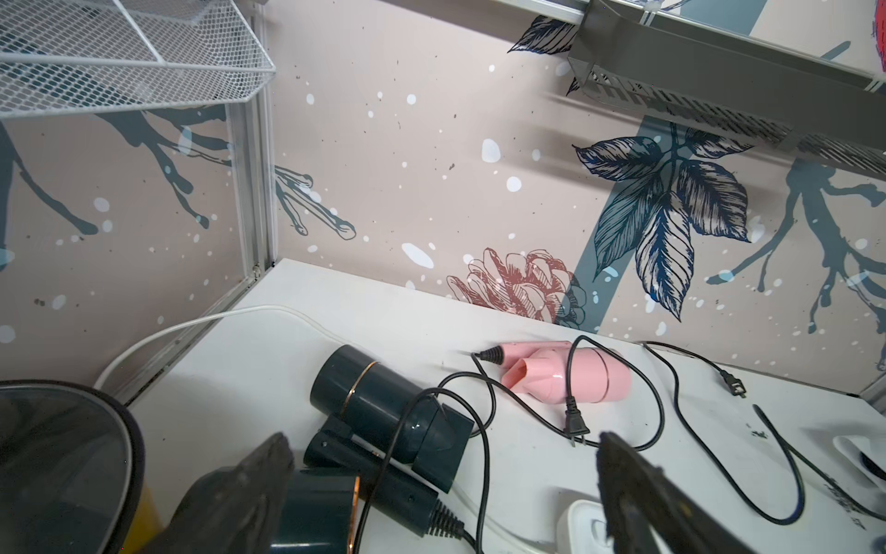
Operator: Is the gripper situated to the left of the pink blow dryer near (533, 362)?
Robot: yes
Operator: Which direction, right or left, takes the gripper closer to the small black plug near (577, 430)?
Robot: right
